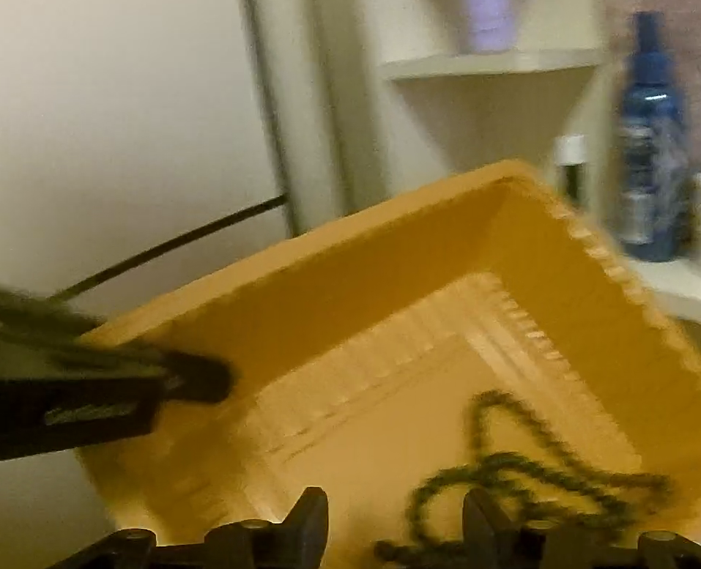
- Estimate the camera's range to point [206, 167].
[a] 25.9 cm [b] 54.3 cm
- b
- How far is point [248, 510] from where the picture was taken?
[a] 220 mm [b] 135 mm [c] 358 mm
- a
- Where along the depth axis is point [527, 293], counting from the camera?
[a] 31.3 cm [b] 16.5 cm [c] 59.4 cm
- a
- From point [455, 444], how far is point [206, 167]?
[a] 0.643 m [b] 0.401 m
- b
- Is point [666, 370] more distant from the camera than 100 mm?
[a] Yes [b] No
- a
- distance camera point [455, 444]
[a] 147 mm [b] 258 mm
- b
